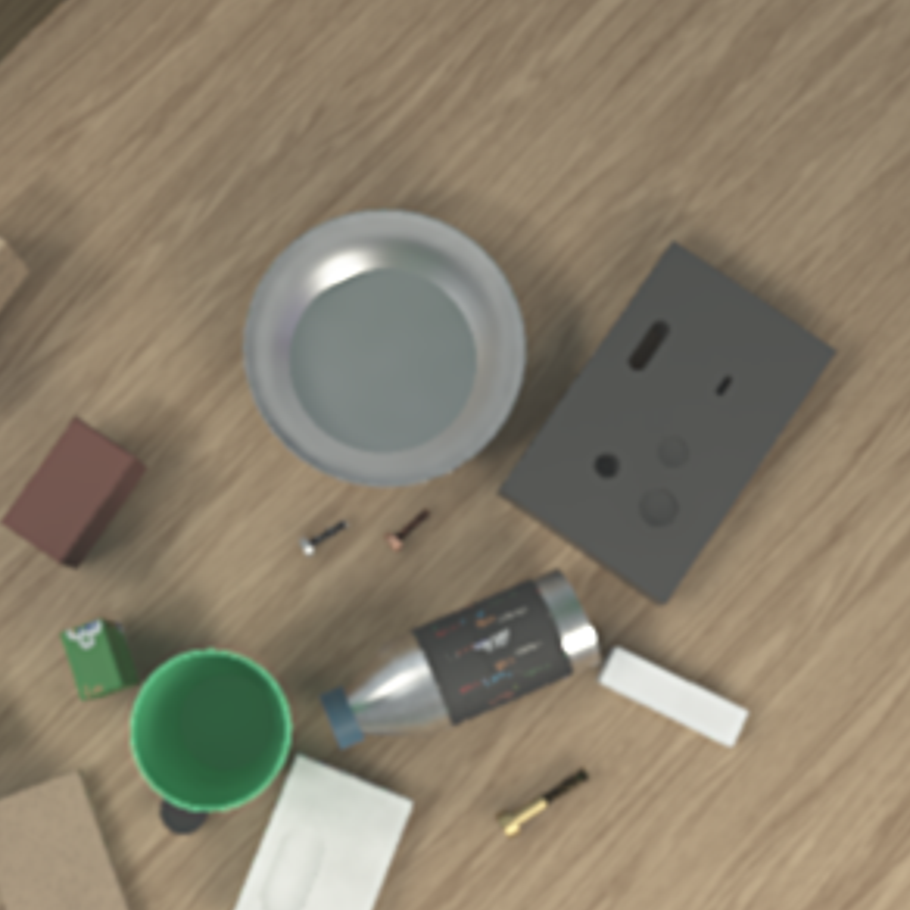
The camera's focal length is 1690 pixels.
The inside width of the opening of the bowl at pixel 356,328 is 6 inches.
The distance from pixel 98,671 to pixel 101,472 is 4 inches.
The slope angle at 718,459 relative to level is 0°.
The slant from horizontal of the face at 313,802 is 0°.
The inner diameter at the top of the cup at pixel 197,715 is 3 inches.
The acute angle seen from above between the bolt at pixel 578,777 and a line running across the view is 32°.
